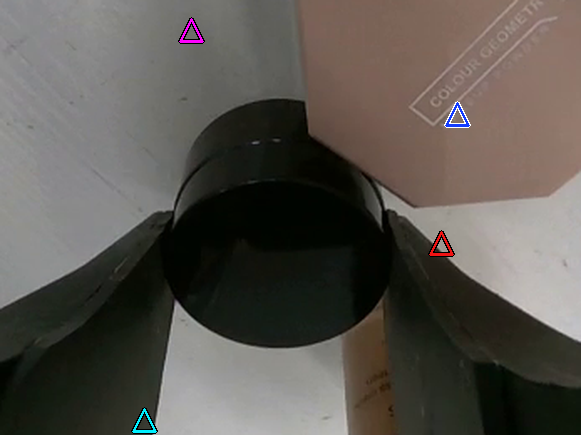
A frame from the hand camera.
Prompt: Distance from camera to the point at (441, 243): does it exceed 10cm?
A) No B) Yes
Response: B

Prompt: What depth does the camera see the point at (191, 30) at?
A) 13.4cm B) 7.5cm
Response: A

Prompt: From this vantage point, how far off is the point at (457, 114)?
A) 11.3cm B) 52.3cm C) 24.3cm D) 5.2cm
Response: A

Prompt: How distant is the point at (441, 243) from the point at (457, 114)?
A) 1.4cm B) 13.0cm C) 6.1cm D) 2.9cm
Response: C

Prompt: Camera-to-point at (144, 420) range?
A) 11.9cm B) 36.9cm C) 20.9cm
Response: A

